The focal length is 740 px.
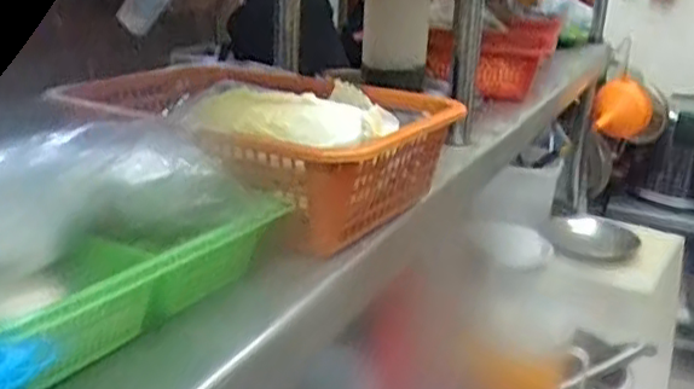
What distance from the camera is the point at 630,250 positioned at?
59.35 inches

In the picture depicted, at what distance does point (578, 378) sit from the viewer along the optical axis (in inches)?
41.11

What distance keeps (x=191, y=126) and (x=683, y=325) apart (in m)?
2.344

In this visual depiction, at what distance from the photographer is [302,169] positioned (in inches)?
19.78

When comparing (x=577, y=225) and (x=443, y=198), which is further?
(x=577, y=225)

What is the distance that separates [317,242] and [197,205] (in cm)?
10.8

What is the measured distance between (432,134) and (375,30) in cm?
19.8

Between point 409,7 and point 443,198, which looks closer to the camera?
point 409,7

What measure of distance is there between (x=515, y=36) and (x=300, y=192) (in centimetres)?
88.9

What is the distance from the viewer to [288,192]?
52.0cm

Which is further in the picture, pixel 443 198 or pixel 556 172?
pixel 556 172

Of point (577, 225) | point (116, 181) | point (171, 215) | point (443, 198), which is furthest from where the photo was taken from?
point (577, 225)

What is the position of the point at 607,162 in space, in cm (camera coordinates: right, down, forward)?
(84.9, -10.4, 241.8)

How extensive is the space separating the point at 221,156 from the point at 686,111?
92.64 inches

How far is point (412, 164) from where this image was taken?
0.616 metres

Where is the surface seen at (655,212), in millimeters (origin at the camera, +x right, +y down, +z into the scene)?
(1011, 57, 2429)

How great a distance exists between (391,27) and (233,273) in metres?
0.373

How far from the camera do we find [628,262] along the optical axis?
153.9 cm

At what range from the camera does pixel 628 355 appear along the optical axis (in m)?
1.119

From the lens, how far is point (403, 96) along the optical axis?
663 millimetres

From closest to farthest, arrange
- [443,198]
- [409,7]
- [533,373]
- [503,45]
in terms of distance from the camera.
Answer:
[409,7] < [443,198] < [533,373] < [503,45]

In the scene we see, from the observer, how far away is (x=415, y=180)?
0.630 meters

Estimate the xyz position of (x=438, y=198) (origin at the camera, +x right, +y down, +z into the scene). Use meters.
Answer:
(0.103, 0.005, 0.837)
